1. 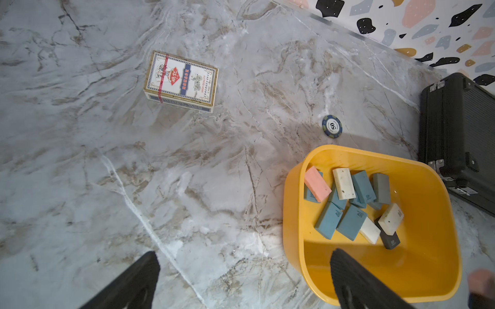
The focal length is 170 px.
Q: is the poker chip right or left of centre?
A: right
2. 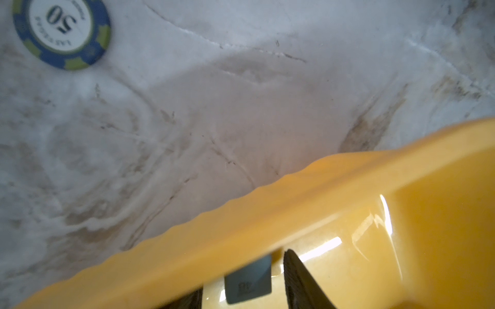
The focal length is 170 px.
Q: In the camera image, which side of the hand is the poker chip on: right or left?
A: left
